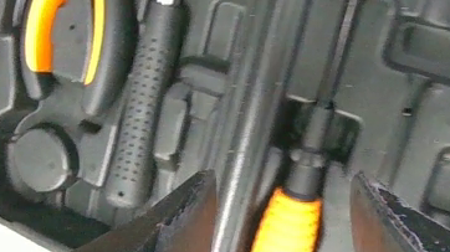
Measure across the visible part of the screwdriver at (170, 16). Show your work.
Real size ≈ 1.7 cm
Edges: (148, 11), (184, 19)
Size in the image = √((184 - 148)² + (19 - 11)²) = 37 px
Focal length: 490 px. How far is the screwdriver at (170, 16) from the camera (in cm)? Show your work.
Distance = focal length × real size / size in the image = 490 × 1.7 / 37 = 22.5 cm
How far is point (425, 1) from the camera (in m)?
0.19
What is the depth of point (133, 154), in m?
0.23
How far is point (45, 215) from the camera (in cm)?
26.5
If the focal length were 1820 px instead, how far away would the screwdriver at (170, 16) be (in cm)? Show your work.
Distance = focal length × real size / size in the image = 1820 × 1.7 / 37 = 83.6 cm
